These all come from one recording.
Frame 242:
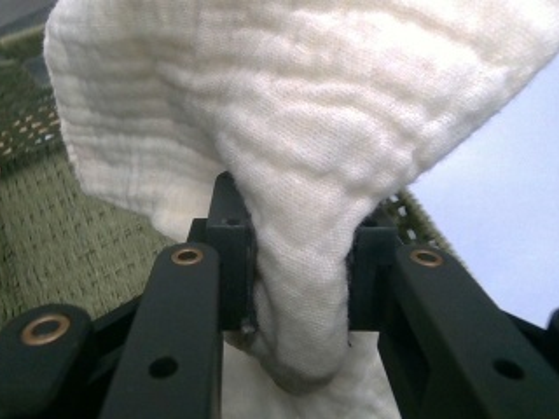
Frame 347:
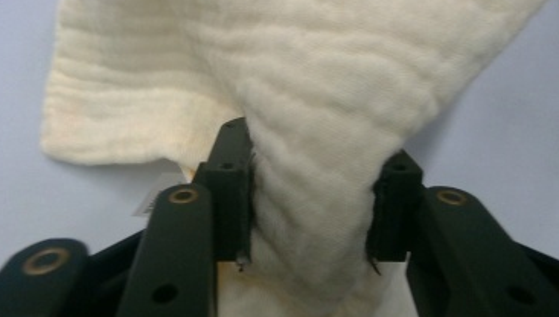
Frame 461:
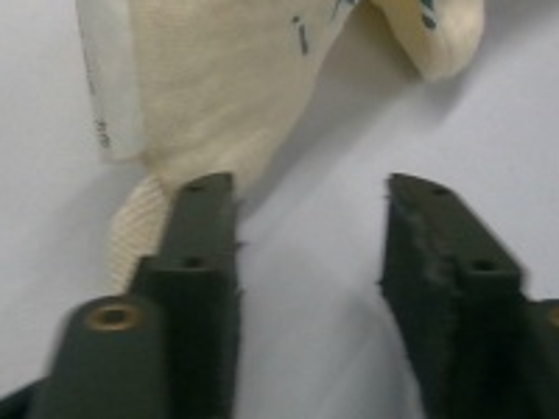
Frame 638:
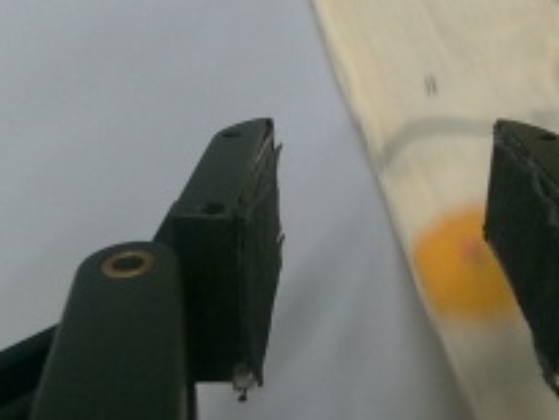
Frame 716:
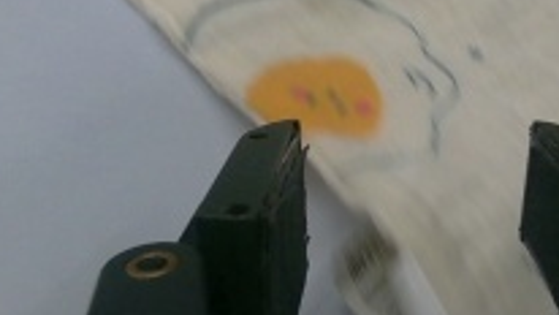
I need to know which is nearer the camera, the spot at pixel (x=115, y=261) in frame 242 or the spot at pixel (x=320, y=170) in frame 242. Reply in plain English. The spot at pixel (x=320, y=170) in frame 242, it seems.
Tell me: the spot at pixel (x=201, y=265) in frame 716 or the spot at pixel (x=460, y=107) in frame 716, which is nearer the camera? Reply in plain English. The spot at pixel (x=201, y=265) in frame 716 is closer to the camera.
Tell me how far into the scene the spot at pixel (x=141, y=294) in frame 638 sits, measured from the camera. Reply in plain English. I'd estimate 7.2 cm.
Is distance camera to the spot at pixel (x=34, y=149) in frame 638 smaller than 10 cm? no
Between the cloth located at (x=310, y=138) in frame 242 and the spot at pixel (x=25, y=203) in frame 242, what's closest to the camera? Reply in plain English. The cloth located at (x=310, y=138) in frame 242 is closer.
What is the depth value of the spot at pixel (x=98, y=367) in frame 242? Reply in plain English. Close to 6.2 cm.
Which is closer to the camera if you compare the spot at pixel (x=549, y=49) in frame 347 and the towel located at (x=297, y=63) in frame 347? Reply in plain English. Looks like the towel located at (x=297, y=63) in frame 347.
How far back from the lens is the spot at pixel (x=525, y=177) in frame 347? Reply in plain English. Depth: 13.1 cm.
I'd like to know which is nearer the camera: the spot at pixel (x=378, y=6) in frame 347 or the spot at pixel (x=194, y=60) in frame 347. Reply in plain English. Looks like the spot at pixel (x=378, y=6) in frame 347.
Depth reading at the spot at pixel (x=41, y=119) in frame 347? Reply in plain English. 12.9 cm or so.
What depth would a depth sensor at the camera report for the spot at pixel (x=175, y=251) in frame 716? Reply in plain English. Looks like 7.9 cm.
